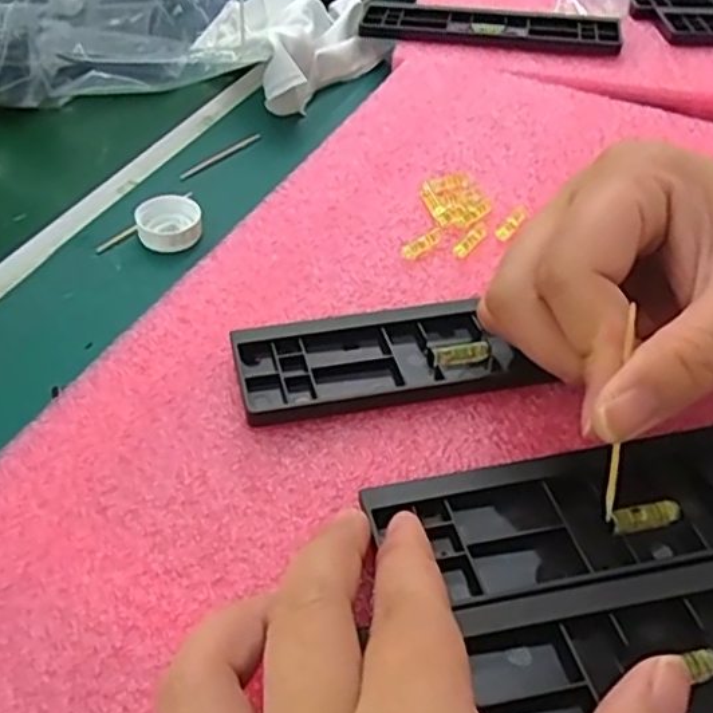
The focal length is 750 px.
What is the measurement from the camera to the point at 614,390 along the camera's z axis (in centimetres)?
20.6

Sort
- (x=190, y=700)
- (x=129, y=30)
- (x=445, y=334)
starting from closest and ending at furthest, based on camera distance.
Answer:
(x=190, y=700) < (x=445, y=334) < (x=129, y=30)

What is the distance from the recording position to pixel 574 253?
218mm

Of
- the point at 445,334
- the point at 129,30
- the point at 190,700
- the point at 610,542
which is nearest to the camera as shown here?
the point at 190,700

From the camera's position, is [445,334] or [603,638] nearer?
[603,638]

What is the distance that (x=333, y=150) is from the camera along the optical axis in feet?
1.251

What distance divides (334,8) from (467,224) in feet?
0.912

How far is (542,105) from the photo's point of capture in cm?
42.4

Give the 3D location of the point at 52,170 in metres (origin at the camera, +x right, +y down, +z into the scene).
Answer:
(-0.211, -0.129, 0.504)

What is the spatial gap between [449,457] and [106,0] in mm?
453

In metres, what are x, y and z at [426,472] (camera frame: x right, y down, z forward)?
(0.022, 0.037, 0.243)

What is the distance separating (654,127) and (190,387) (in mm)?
296

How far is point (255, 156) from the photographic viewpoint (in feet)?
1.379

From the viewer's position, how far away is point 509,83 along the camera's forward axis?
442 mm

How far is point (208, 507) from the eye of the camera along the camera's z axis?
22.8 centimetres

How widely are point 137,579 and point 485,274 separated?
7.40 inches

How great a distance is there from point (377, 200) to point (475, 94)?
12.3 cm

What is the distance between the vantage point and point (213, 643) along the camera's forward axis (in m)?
0.166

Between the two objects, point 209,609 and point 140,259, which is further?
point 140,259

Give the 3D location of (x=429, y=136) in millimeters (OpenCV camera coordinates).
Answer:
(37, -115, 397)

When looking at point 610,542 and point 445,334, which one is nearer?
point 610,542

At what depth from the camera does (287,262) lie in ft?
1.037

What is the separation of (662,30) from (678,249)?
0.350 meters
